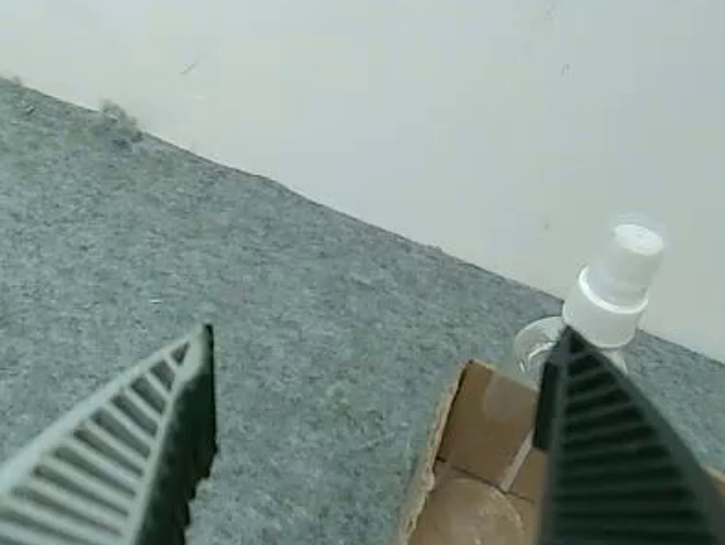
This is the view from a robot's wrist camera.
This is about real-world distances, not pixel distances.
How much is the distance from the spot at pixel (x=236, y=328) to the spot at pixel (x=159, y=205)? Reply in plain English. 101 millimetres or so.
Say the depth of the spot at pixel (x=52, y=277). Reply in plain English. It's roughly 373 millimetres from the lens.
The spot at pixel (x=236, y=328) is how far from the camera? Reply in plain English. 387 millimetres, roughly.
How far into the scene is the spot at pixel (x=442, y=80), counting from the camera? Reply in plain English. Its depth is about 460 millimetres.
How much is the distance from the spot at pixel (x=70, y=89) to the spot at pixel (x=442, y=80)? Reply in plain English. About 230 millimetres.
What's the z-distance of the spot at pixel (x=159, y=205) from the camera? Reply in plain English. About 447 millimetres from the camera.
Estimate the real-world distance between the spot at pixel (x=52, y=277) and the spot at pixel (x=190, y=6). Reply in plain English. About 183 millimetres apart.
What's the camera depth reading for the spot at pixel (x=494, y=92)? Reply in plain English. It's about 459 millimetres away.
